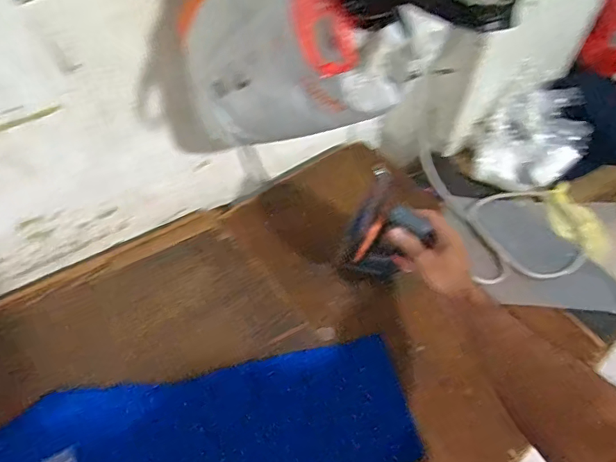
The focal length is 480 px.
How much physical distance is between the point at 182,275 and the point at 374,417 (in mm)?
363

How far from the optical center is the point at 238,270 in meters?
0.76

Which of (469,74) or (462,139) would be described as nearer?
(469,74)

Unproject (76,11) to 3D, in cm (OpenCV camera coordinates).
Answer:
(-24.2, -22.9, 54.7)

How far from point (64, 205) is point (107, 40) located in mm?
252

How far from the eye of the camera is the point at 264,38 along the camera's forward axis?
0.48m

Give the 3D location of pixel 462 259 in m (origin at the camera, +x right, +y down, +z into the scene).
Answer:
(0.193, 0.036, 0.589)

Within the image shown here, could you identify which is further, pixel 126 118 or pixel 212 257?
pixel 212 257

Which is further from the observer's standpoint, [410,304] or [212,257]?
[212,257]

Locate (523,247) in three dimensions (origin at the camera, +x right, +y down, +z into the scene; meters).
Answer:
(0.356, 0.028, 0.775)

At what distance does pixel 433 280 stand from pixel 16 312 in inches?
23.97

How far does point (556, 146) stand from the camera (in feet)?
2.77

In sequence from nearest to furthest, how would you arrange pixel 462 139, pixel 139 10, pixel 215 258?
pixel 139 10
pixel 215 258
pixel 462 139

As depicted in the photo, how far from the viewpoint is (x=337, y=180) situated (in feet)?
2.74

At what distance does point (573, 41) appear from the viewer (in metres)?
0.86

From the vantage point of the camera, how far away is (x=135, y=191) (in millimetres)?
767

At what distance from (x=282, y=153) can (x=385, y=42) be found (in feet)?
1.55

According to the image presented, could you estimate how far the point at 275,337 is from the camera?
0.69 metres

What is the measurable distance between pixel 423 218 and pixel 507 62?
1.162 ft

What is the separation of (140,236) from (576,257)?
0.71 m

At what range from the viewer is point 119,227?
800 millimetres

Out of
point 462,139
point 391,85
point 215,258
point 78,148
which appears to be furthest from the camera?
point 462,139

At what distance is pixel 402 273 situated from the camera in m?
0.70
